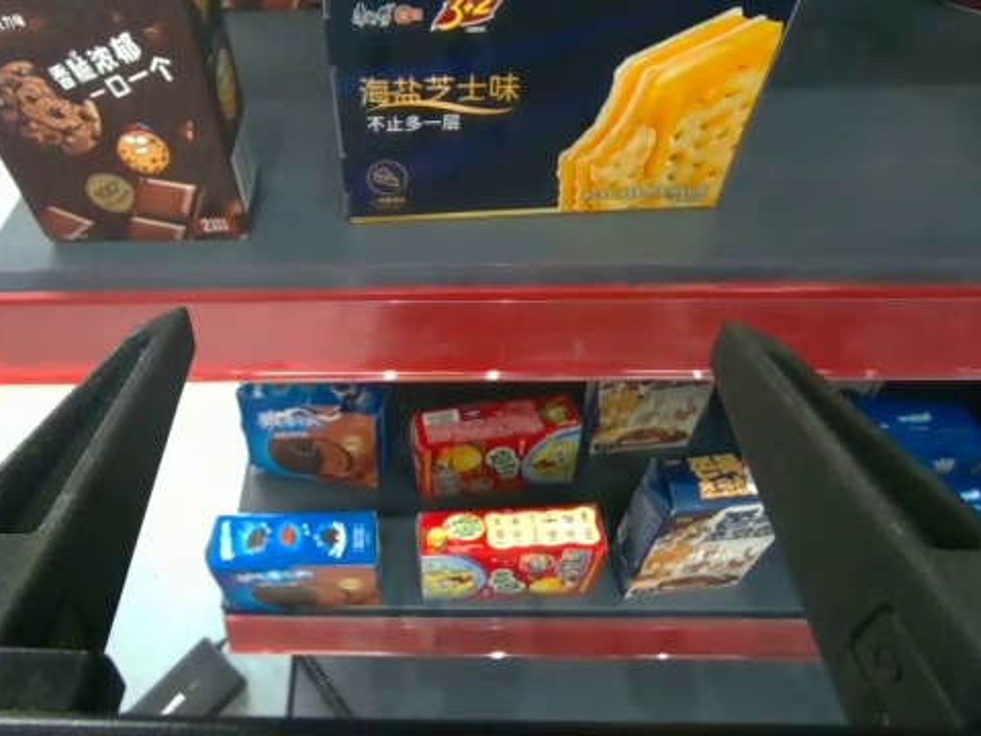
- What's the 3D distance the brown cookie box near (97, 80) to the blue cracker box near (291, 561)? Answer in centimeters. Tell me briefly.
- That's roughly 37.1cm.
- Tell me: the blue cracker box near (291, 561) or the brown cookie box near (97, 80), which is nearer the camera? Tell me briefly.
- The brown cookie box is the nearer one.
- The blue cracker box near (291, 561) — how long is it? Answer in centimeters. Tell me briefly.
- I'd guess 12.8cm.
